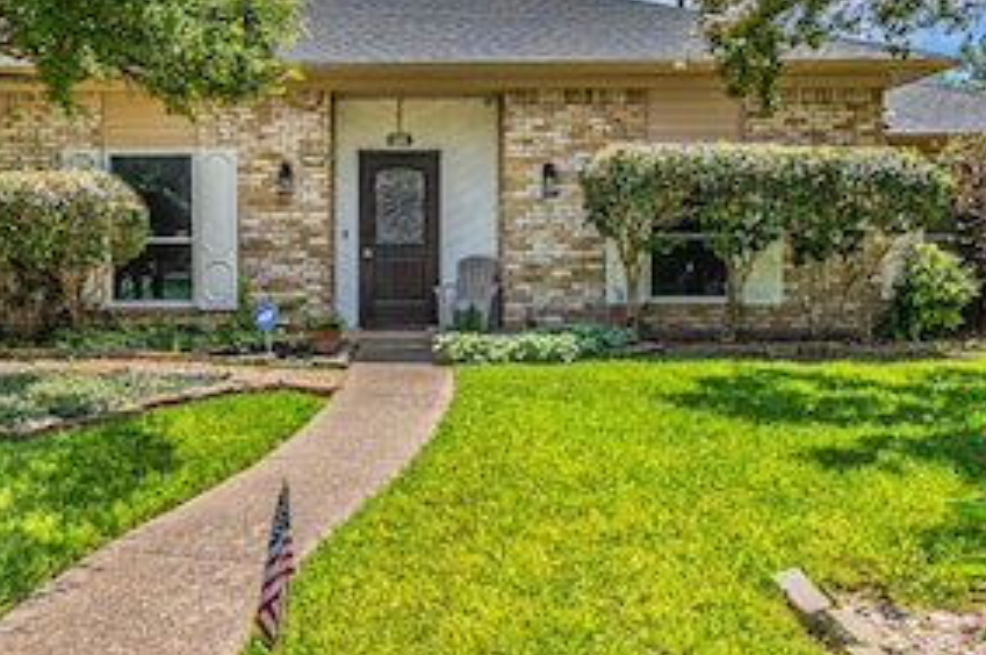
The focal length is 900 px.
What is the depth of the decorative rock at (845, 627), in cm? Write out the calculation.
Opposite edges: (812, 611), (880, 648)
True size ≈ 27.4 cm
Size in pixels = √((880 − 812)² + (648 − 611)²) = 77 px
Depth = focal length × true size / size in pixels = 900 × 27.4 / 77 = 320.3 cm
